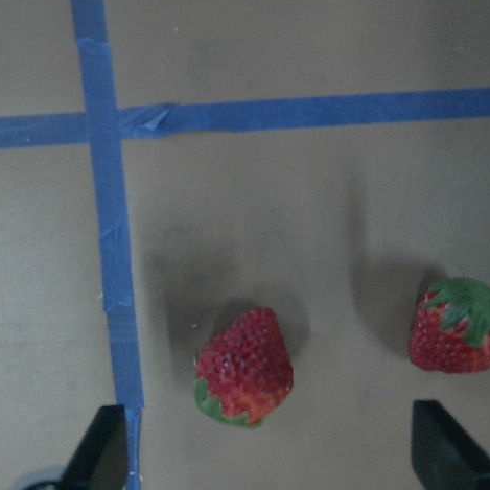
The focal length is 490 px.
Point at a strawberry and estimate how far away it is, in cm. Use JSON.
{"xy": [242, 369], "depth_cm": 15.2}
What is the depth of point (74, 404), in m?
0.176
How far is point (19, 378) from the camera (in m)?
0.172
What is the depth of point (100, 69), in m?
0.154
